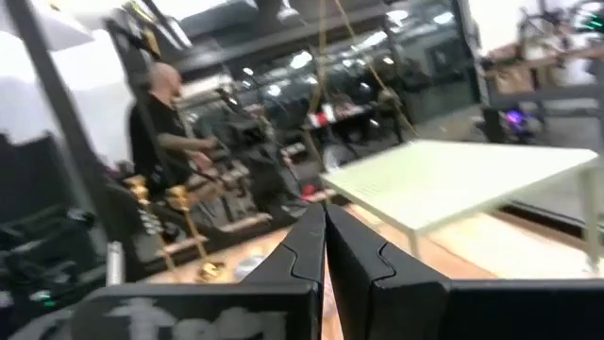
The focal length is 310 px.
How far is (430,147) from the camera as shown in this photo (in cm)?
53.3

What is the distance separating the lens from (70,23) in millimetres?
2636

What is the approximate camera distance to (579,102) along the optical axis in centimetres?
300.6

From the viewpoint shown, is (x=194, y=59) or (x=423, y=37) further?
(x=423, y=37)

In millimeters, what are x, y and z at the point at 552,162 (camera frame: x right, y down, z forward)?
(265, -6, 321)

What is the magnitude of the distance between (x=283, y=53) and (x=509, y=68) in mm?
2765

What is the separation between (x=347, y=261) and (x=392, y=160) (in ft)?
1.588

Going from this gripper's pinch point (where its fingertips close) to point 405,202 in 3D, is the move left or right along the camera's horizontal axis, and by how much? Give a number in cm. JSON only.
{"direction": "right", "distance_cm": 10.4}

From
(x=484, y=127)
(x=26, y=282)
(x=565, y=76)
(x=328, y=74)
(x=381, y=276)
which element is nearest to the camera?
(x=381, y=276)

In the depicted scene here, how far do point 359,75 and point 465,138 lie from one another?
5.565 feet

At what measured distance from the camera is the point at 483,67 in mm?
3710

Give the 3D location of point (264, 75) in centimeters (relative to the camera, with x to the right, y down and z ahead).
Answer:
(-50.4, -129.6, 427.2)

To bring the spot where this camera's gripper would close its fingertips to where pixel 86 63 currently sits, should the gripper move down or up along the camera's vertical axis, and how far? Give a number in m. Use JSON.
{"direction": "up", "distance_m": 1.092}

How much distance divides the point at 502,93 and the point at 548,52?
62.0 centimetres

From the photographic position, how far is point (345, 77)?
446.9 cm

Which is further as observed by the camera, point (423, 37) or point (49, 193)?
point (423, 37)

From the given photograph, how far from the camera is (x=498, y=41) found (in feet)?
12.418

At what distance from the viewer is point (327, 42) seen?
171.99 inches

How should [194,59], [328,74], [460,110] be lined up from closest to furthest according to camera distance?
[194,59] < [328,74] < [460,110]

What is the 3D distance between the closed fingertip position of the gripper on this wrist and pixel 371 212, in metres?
0.271

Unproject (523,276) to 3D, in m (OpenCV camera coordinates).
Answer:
(0.268, 0.130, 0.367)

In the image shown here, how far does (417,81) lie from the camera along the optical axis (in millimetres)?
4630

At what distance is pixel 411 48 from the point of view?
4561 mm

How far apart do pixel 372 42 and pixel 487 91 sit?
5.594 feet

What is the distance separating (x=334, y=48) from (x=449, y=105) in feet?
6.604

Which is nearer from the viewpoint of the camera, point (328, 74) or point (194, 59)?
point (194, 59)

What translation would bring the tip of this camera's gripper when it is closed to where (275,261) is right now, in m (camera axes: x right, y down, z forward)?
(-0.016, 0.001, -0.043)
